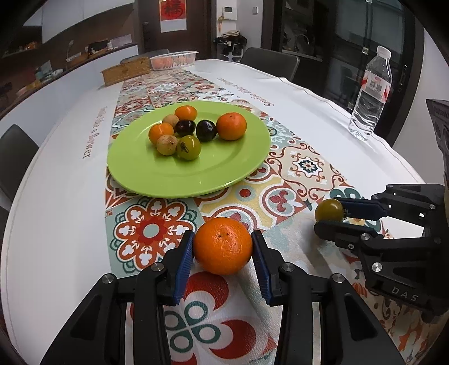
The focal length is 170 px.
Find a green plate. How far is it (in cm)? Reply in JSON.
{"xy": [224, 168], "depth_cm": 17.8}
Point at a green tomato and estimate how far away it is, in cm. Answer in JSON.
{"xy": [188, 147], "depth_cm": 18.4}
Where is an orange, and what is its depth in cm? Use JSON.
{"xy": [222, 246], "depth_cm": 9.9}
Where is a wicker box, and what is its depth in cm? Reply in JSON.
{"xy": [126, 70], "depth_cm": 60.7}
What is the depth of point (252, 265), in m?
0.129
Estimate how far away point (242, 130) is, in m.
0.213
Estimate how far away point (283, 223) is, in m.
0.153
